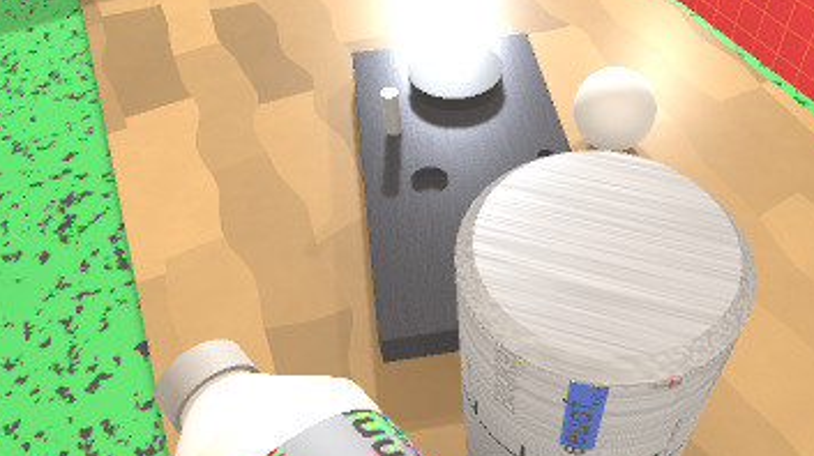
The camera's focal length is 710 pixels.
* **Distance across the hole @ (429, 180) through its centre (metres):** 0.02 metres
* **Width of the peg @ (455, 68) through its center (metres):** 0.05 metres
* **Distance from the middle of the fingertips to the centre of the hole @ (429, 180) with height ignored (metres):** 0.17 metres
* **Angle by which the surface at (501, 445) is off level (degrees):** 90 deg
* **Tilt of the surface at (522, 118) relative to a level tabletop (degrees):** 0 deg
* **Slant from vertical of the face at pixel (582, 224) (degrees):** 90 deg
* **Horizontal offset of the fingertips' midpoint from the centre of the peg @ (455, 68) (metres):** 0.24 metres
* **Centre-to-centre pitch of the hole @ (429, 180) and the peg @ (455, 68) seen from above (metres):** 0.07 metres
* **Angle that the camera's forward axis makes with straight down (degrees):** 42 deg
